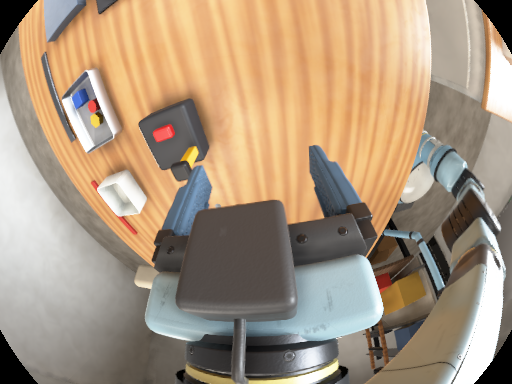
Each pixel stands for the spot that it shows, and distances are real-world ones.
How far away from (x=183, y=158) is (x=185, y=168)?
1.30 inches

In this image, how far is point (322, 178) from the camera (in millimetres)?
109

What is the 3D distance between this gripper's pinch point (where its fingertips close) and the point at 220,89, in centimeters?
19.6

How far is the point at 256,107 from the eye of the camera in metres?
0.286

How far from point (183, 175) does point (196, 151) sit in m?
0.062

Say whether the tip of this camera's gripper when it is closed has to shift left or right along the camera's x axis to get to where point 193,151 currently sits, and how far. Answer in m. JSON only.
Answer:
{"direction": "left", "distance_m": 0.100}

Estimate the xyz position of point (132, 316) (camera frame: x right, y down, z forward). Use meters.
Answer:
(-3.048, 3.073, 2.772)

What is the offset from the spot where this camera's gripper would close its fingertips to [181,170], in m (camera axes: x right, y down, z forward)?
(-0.103, -0.007, 0.067)

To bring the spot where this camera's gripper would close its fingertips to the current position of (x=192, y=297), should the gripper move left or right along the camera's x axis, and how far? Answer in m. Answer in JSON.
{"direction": "left", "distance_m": 0.017}

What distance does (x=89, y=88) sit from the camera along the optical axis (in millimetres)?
208

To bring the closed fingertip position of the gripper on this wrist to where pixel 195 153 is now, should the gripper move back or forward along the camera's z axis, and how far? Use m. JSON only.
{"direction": "forward", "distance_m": 0.111}

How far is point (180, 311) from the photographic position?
1.99 inches

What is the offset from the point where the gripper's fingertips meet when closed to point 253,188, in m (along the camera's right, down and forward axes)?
(-0.007, 0.014, 0.253)

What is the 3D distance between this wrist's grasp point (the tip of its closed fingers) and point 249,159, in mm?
207

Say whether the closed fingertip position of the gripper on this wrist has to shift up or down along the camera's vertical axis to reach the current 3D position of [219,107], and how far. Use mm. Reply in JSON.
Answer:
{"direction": "up", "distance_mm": 129}

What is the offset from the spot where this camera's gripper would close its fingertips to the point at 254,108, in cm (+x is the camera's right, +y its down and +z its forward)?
(-0.4, -12.6, 13.0)

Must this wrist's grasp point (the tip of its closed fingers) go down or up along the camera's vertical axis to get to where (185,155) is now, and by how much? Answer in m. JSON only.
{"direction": "up", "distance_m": 0.034}

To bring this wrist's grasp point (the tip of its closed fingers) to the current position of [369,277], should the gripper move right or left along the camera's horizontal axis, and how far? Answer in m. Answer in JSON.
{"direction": "right", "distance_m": 0.039}

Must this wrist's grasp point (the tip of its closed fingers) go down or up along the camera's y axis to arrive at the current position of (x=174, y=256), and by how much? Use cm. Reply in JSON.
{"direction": "down", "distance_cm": 5.2}
